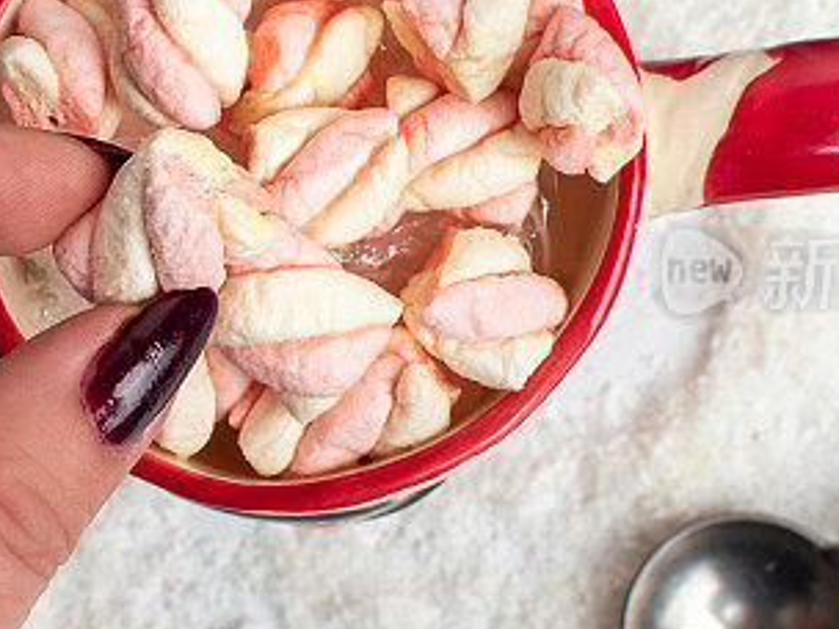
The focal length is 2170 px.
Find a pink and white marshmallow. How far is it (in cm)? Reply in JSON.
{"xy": [354, 417], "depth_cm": 28.1}
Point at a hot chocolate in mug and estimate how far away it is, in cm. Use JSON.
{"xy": [583, 222], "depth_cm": 30.2}
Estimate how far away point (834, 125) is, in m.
0.294
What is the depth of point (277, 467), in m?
0.289
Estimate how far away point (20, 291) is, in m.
0.307
